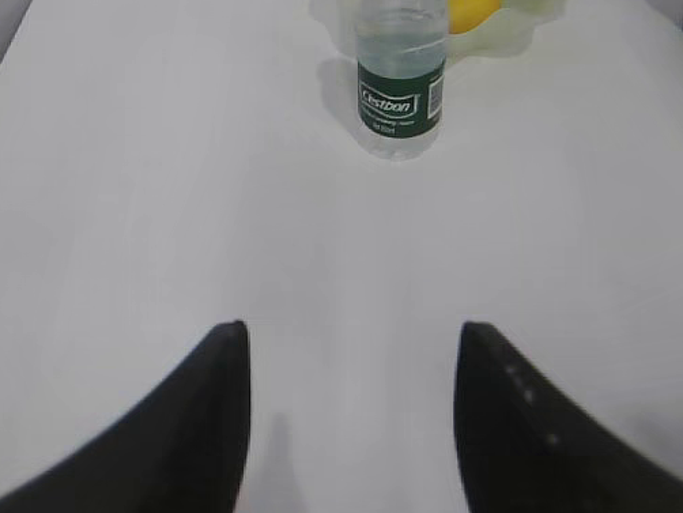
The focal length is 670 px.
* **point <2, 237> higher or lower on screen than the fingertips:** Higher
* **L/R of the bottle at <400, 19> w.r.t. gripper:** Right
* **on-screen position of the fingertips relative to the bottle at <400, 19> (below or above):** Below
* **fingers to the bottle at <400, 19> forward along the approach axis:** 30.6 cm
